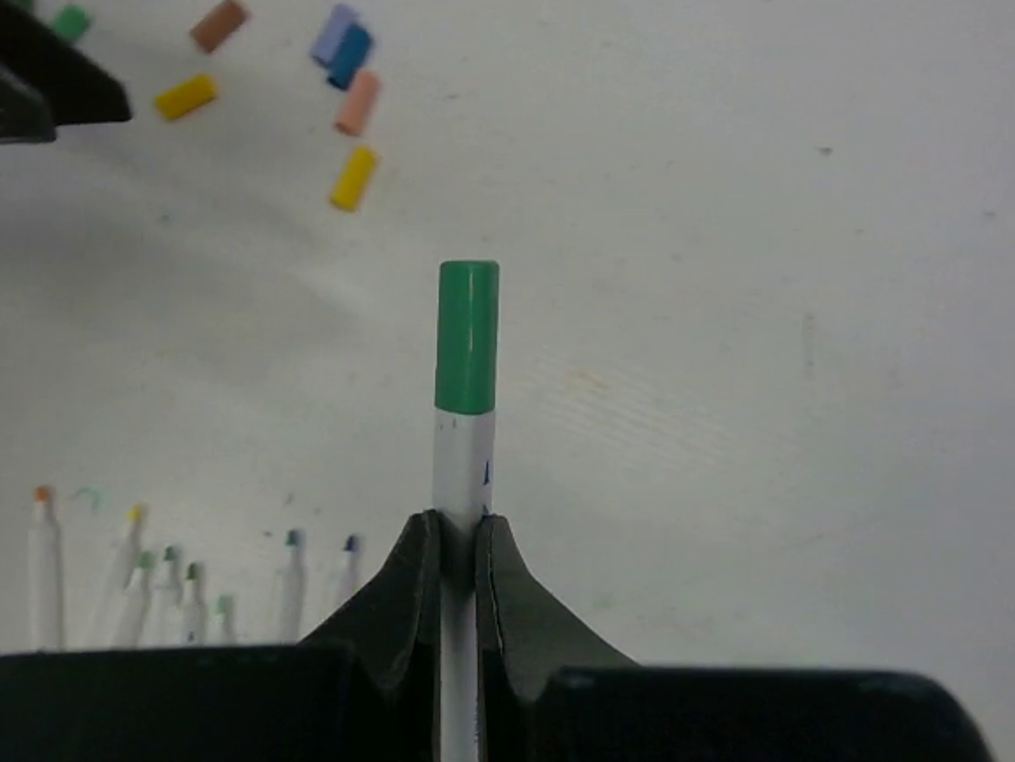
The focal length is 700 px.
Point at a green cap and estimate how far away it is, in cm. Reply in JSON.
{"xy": [469, 283], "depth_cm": 13.3}
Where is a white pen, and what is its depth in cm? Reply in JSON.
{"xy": [46, 556], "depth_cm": 34.9}
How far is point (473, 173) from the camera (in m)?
0.338
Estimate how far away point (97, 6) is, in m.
0.371
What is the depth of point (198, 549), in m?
0.340
